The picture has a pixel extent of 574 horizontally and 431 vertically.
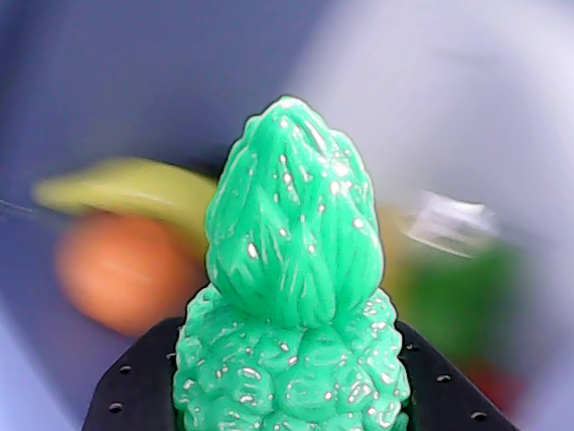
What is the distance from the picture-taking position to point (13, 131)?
36.9cm

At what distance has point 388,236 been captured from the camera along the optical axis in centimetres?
41.7

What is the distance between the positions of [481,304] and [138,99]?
0.24 metres

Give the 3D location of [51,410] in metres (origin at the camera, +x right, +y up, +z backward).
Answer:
(-0.098, -0.081, -0.269)

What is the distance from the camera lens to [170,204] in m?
0.39

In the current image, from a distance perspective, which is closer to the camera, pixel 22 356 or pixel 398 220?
pixel 22 356

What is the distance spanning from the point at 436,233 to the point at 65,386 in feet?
0.77

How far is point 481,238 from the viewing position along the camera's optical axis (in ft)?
1.32

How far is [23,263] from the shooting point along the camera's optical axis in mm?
345

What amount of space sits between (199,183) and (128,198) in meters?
0.06

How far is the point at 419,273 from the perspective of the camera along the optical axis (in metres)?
0.40

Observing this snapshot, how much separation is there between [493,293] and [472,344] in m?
0.03

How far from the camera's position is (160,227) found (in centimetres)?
38.2

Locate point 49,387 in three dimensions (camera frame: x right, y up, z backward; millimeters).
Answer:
(-102, -74, -281)

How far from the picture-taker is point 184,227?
1.264ft

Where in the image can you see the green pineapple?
(293, 314)
